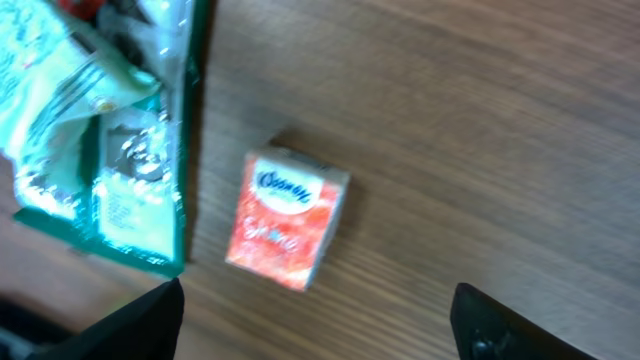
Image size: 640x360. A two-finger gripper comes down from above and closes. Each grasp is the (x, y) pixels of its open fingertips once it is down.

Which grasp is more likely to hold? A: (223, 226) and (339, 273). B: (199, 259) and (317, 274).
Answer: A

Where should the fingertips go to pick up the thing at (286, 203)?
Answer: [[235, 190], [351, 233]]

